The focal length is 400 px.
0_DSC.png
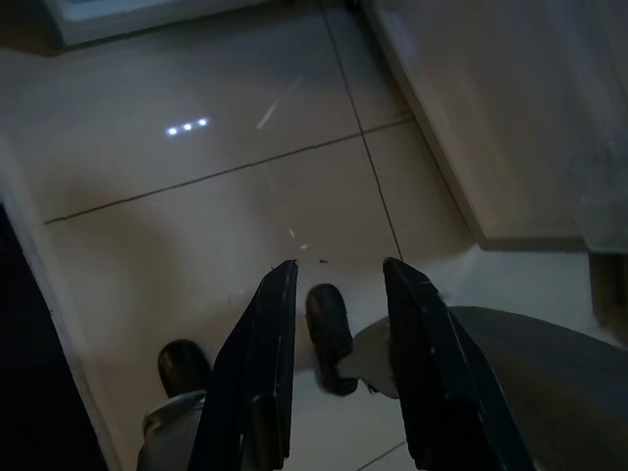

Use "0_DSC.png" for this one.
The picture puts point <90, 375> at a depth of 59.6 centimeters.
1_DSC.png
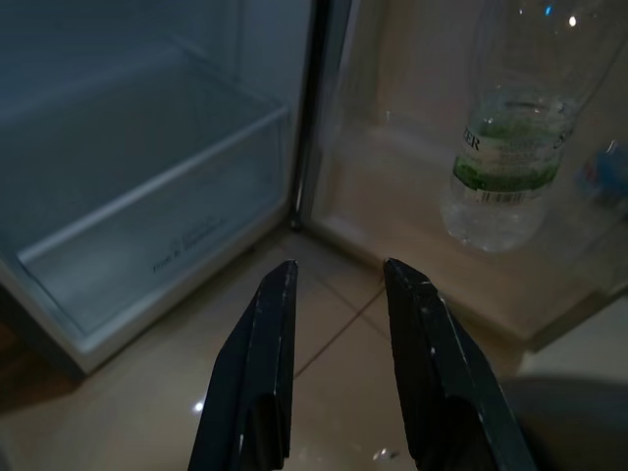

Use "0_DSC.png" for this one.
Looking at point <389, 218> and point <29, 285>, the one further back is point <389, 218>.
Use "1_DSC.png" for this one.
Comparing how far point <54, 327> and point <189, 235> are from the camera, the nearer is point <54, 327>.
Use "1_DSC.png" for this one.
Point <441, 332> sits 7.6 centimeters from the camera.
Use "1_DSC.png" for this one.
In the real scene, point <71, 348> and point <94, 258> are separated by 15.5 centimeters, point to point.
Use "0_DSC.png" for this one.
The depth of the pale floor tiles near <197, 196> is 65.9 centimeters.
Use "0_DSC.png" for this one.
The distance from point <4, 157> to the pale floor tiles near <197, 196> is 27.0 centimeters.
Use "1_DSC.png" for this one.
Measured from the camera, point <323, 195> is 79.8 centimeters away.
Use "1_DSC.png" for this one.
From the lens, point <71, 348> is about 58.4 centimeters away.
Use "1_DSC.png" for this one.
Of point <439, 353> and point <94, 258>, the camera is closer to point <439, 353>.
